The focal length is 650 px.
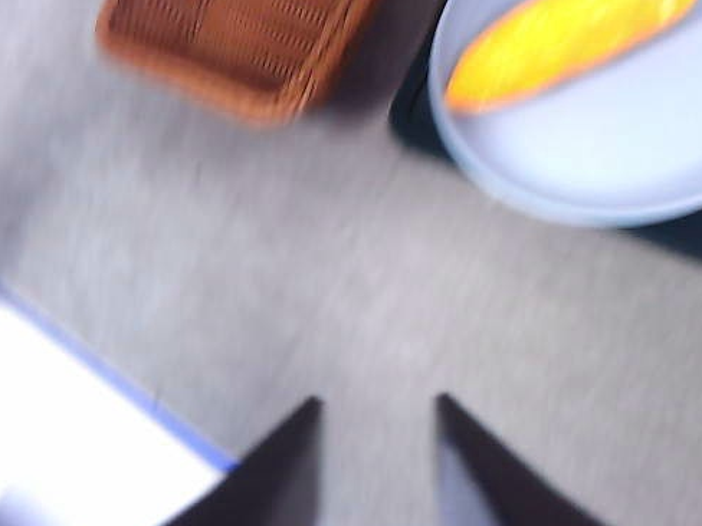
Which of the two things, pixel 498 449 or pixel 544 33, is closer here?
pixel 498 449

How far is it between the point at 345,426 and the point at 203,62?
11.03 inches

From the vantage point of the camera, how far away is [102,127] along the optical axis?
0.52 metres

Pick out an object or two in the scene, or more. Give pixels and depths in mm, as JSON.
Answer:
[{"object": "plate", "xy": [652, 132], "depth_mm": 334}]

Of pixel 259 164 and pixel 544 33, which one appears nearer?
pixel 544 33

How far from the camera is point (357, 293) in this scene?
0.39 m

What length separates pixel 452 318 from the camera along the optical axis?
35.9 centimetres

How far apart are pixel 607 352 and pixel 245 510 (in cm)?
28.0

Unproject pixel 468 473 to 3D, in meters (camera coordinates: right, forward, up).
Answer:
(0.016, 0.088, -0.029)

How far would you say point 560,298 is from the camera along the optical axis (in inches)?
13.29

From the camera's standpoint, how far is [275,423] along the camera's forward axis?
0.39 metres

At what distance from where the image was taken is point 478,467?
8.9 centimetres

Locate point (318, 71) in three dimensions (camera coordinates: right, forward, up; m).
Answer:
(-0.018, 0.363, 0.108)

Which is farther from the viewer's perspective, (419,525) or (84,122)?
(84,122)

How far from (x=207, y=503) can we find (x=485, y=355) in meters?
0.28

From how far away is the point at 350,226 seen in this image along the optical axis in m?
0.40

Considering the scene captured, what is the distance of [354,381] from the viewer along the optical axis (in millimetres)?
374

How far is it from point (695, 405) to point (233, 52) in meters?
0.36
